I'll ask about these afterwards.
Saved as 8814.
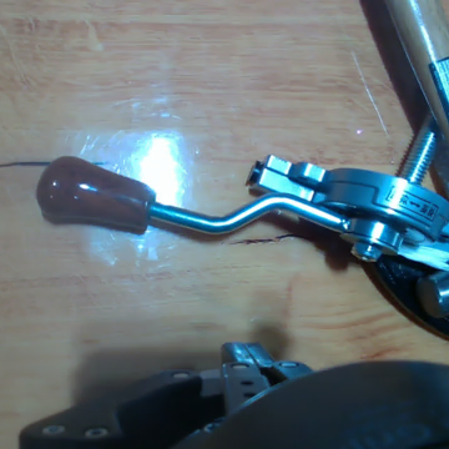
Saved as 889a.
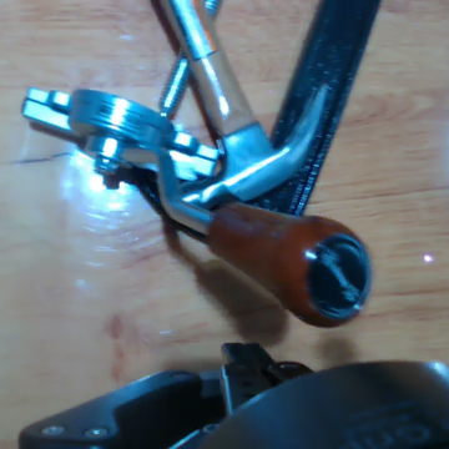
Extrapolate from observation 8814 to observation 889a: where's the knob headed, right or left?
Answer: right
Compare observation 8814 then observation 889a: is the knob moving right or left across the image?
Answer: right
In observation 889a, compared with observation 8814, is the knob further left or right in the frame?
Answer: right
